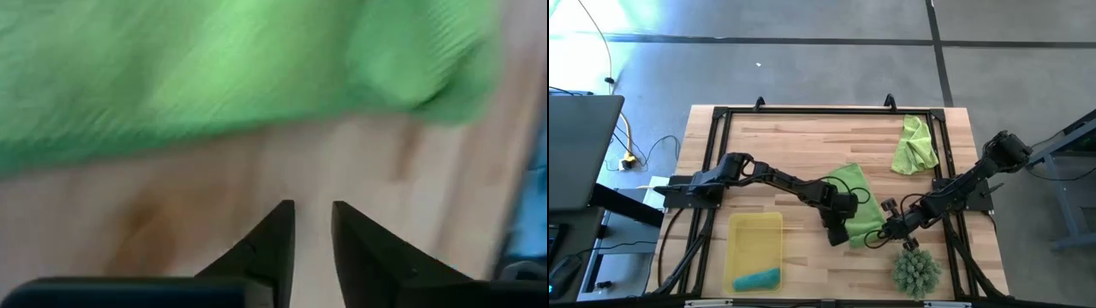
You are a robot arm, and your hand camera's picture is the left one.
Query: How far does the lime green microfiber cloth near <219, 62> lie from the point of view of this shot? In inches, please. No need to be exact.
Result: 3 in
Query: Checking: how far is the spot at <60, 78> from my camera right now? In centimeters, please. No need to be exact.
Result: 7 cm
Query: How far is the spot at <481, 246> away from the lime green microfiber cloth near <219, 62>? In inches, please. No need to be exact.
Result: 8 in
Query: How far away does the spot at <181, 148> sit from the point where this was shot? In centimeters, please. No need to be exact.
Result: 9 cm
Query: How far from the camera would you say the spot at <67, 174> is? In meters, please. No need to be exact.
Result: 0.08 m
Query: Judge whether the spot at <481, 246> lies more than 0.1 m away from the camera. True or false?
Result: True
